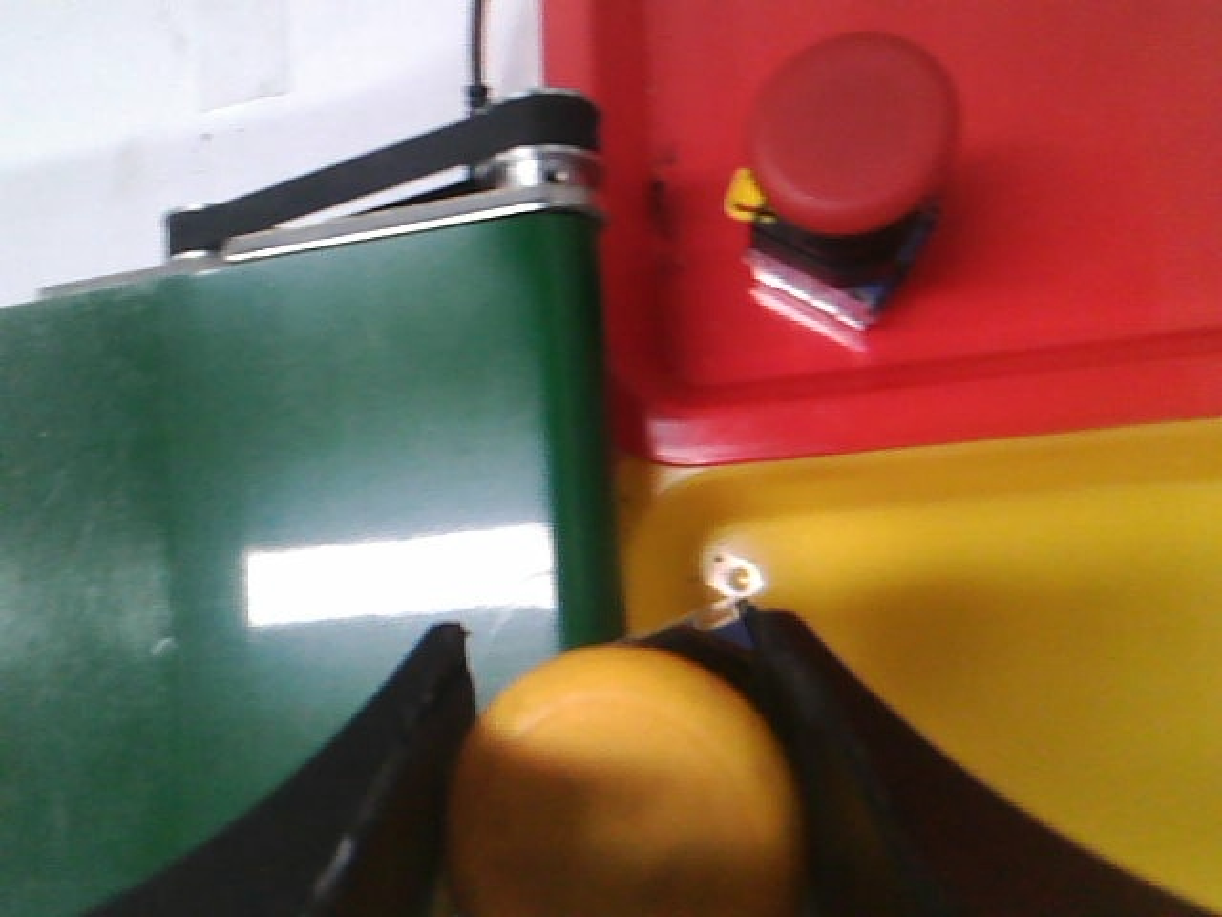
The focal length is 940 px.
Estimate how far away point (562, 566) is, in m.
0.183
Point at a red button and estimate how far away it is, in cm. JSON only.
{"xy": [850, 132], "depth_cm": 17.3}
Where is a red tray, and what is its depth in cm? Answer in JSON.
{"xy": [1058, 306], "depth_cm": 23.4}
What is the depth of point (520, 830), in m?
0.091
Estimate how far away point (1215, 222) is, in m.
0.229
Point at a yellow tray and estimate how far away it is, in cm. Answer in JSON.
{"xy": [1020, 591], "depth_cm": 22.8}
